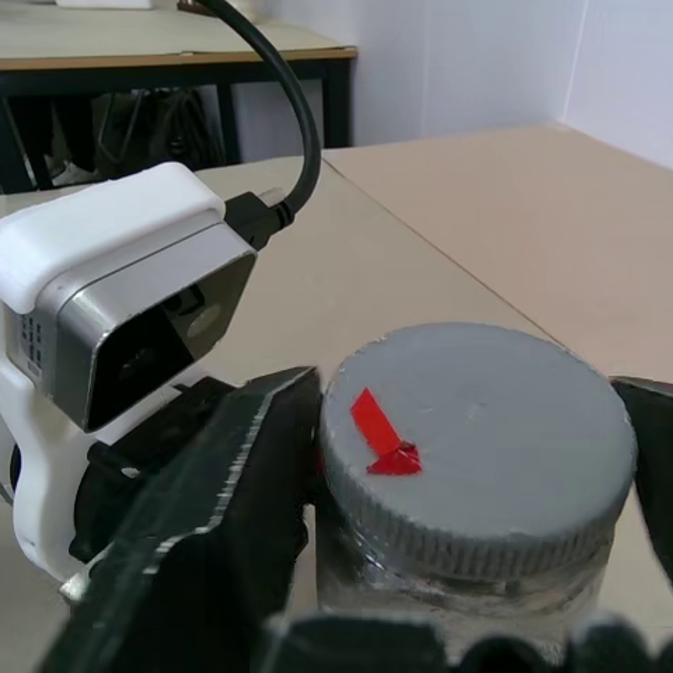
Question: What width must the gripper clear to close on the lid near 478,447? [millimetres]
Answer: It's about 44 mm across.

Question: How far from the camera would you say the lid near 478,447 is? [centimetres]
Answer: Somewhere near 7.6 cm.

